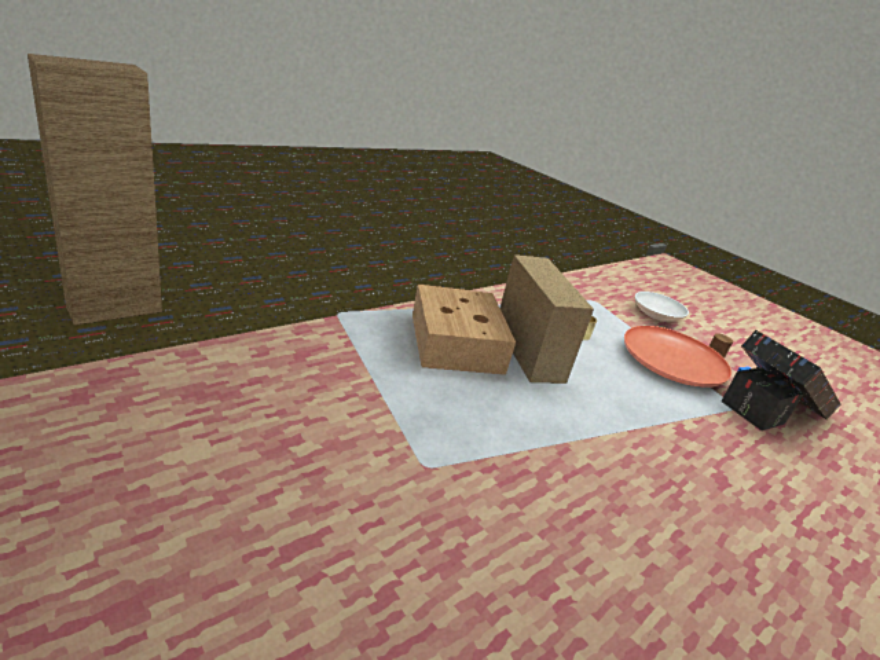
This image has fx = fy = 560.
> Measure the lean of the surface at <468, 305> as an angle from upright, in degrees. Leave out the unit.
87
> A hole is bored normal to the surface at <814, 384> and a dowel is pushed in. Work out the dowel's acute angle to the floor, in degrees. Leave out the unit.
0
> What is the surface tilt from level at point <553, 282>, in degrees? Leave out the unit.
0
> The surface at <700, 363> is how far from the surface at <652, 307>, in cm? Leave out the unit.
22
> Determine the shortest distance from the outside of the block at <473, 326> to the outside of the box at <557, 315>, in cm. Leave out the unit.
2
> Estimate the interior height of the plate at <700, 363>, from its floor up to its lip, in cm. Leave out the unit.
2
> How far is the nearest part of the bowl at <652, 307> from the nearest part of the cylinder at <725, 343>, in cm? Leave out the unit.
8
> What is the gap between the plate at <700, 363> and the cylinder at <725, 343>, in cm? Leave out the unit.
2
